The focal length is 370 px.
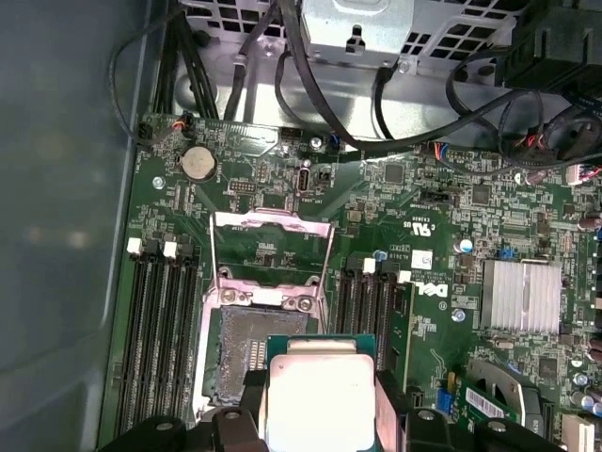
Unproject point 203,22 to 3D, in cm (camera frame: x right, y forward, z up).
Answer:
(-6.1, 23.8, 13.4)

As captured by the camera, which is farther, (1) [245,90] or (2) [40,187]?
(1) [245,90]

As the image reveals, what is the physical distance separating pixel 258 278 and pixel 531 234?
0.587ft

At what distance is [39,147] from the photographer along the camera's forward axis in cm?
14.7

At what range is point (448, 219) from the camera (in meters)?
0.24

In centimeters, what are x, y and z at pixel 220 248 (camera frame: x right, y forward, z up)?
(-4.8, 23.0, -1.1)

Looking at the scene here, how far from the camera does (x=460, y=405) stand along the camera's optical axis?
208mm

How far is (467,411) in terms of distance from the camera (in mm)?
201

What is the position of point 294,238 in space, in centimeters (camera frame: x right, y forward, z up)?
(-0.3, 23.3, -0.5)

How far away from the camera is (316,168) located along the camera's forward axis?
237mm

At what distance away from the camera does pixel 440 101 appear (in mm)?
257

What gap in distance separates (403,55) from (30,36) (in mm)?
210

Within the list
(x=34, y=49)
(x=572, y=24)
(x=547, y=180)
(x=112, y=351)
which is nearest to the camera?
(x=34, y=49)

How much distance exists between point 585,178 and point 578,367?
122 mm

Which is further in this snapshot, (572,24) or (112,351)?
(112,351)

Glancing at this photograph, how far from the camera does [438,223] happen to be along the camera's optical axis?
0.781 feet

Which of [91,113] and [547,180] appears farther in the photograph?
[547,180]

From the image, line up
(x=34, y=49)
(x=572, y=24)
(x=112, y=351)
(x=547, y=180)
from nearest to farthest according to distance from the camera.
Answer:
1. (x=34, y=49)
2. (x=572, y=24)
3. (x=112, y=351)
4. (x=547, y=180)

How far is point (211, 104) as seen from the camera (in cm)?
24.7

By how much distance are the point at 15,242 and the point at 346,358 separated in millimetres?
134

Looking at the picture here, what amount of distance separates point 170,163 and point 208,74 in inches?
2.79

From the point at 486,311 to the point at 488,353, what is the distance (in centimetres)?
2.9

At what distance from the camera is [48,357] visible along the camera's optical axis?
166 mm
